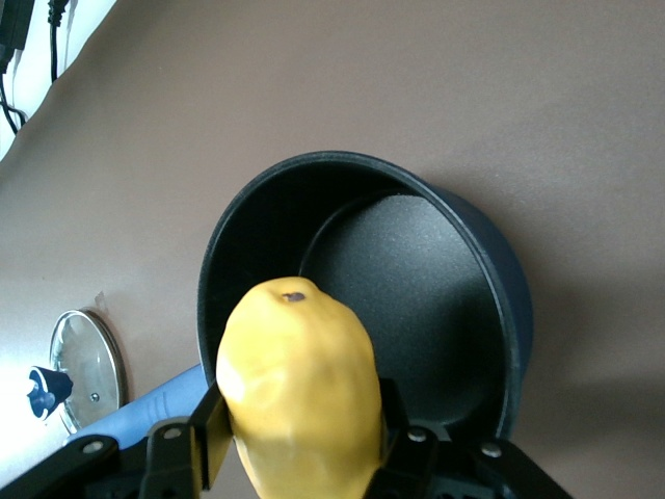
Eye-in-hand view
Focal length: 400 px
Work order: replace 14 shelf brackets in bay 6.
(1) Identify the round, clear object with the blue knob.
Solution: It is a glass lid.
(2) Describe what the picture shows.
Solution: A gripper holds a yellow fruit-shaped object over a dark pot with a blue handle, with a glass lid nearby on a brown surface and some black cables in the corner.
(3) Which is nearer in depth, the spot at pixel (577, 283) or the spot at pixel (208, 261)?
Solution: The spot at pixel (577, 283).
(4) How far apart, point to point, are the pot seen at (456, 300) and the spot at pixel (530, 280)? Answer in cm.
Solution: 4.1 cm.
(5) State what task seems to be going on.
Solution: A gripper seems to be moving a yellow fruit into or out of a pot.
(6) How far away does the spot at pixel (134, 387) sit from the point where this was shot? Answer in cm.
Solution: 44.9 cm.
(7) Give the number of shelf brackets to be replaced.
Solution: The work order calls for 14 shelf brackets.
